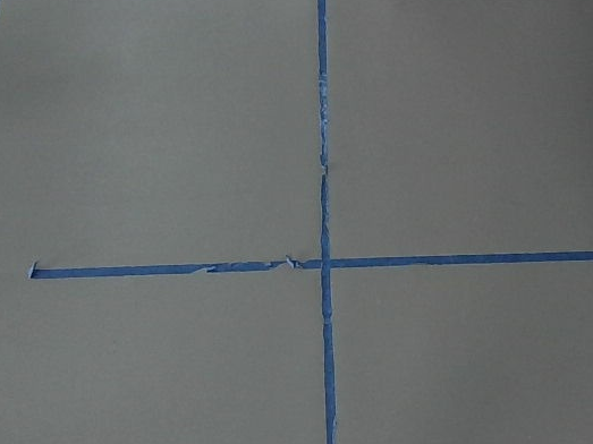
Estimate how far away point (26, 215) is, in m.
0.843
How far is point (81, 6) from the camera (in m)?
0.958
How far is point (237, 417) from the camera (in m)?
0.771
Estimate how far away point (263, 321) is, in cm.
80.9
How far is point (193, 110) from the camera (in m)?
0.905
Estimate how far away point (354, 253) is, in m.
0.839
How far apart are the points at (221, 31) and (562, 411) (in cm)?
58.3
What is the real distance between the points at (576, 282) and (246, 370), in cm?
35.8
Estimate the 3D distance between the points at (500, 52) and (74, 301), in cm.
56.2
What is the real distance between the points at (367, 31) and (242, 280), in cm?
34.3
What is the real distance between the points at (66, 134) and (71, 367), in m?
0.263
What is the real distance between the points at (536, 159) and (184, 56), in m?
0.432
